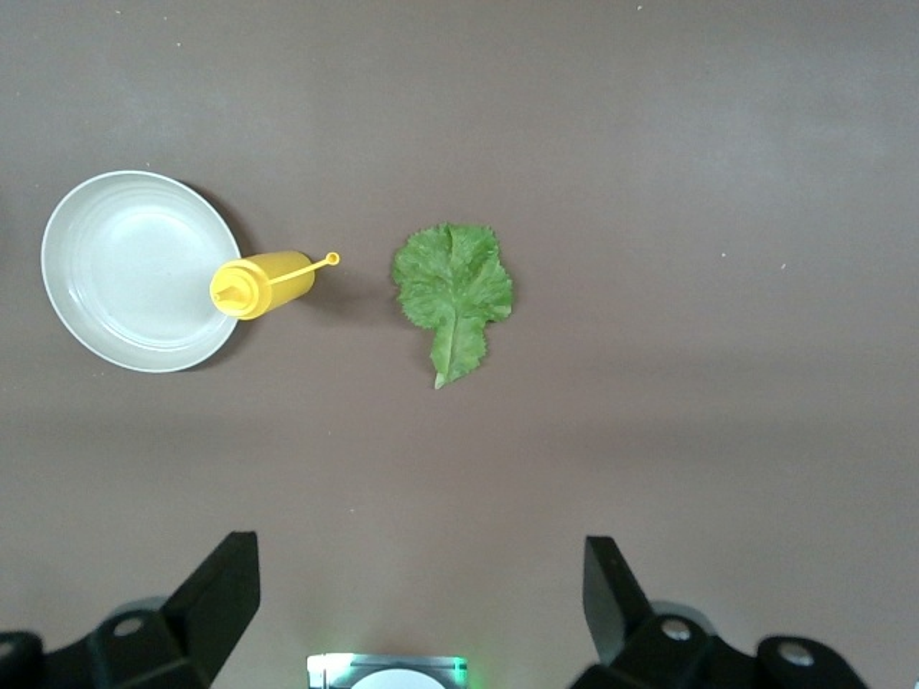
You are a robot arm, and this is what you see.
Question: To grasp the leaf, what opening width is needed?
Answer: 10.8 cm

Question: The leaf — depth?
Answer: 55.4 cm

